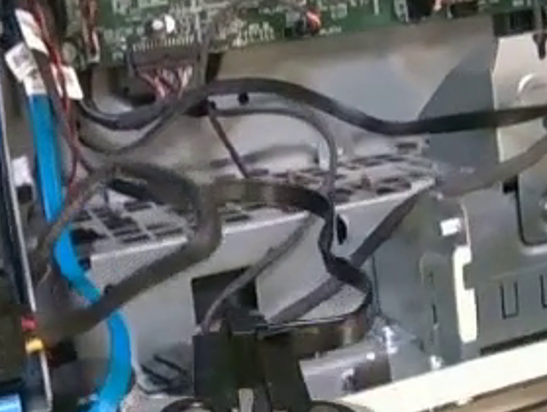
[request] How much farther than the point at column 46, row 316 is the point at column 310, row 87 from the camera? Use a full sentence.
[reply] The camera's distance to the point at column 310, row 87 is greater than its distance to the point at column 46, row 316 by 19 centimeters.
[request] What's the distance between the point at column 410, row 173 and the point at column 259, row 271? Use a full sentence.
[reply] As the crow flies, the point at column 410, row 173 to the point at column 259, row 271 is 9 centimeters.
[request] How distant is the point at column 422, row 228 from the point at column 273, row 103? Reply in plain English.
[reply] Straight-line distance, the point at column 273, row 103 to the point at column 422, row 228: 13 centimeters.
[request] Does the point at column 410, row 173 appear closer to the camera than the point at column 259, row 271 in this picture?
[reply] No
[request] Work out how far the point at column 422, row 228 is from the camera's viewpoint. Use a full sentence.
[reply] The camera depth at the point at column 422, row 228 is 27 centimeters.
